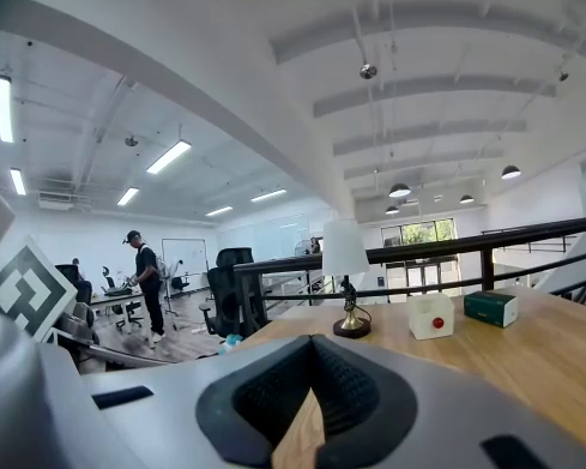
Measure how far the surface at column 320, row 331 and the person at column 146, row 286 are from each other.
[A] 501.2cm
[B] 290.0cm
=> B
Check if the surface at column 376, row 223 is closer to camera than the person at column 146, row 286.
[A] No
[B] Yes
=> A
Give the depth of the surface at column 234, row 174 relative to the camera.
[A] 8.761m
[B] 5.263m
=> B
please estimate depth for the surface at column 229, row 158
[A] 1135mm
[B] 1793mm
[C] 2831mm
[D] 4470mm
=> D
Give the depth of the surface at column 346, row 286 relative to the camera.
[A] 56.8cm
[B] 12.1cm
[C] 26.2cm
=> A
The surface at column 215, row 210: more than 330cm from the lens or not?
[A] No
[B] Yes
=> B
